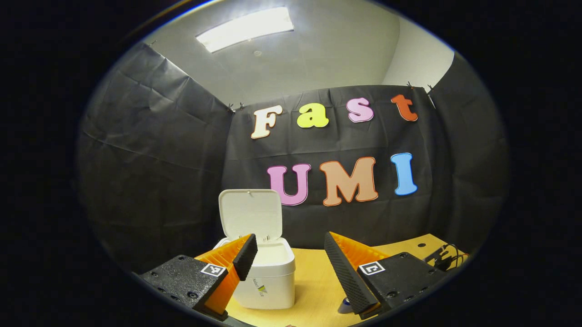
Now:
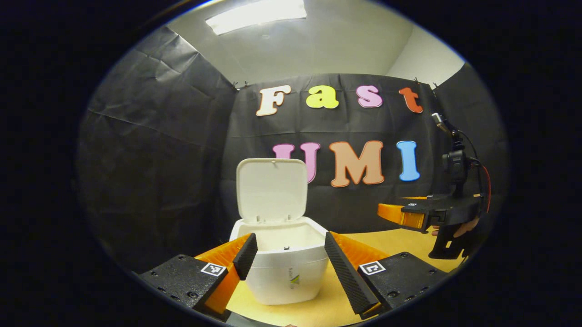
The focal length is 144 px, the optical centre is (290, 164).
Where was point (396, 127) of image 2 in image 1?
[390, 140]
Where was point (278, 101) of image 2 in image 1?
[270, 123]
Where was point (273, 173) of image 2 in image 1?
[250, 201]
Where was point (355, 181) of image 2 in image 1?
[348, 200]
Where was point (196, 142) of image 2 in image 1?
[194, 166]
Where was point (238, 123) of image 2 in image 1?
[234, 145]
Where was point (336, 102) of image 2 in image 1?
[326, 120]
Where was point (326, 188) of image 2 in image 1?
[319, 207]
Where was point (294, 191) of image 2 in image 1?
[271, 217]
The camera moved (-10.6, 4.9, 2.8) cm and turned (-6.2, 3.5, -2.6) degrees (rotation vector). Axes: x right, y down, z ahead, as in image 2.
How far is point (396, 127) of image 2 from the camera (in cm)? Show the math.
Match in image 1: (390, 140)
Lens distortion: too large to triangulate
Estimated depth ≈ 72.3 cm
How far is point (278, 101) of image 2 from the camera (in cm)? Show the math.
Match in image 1: (270, 123)
Lens distortion: too large to triangulate
Estimated depth ≈ 98.6 cm
